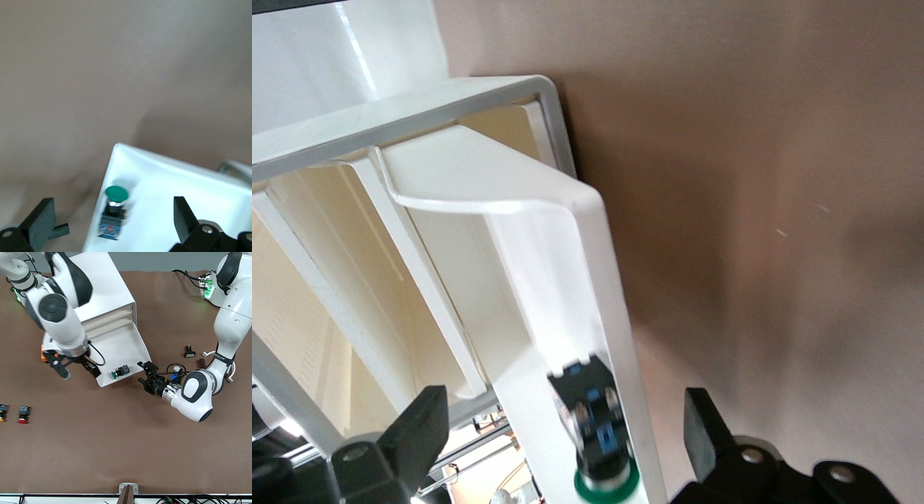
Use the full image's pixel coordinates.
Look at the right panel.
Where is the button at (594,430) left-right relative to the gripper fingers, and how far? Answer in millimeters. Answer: right: 11
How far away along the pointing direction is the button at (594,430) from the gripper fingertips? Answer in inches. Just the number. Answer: 1.3
